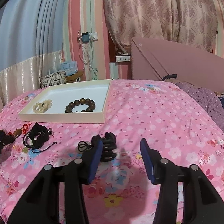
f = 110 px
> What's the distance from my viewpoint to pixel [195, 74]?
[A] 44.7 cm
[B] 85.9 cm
[B] 85.9 cm
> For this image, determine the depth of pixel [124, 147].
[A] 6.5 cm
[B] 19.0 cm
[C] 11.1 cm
[B] 19.0 cm
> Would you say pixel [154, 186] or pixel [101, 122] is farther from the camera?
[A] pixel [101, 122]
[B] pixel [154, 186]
[A] pixel [101, 122]
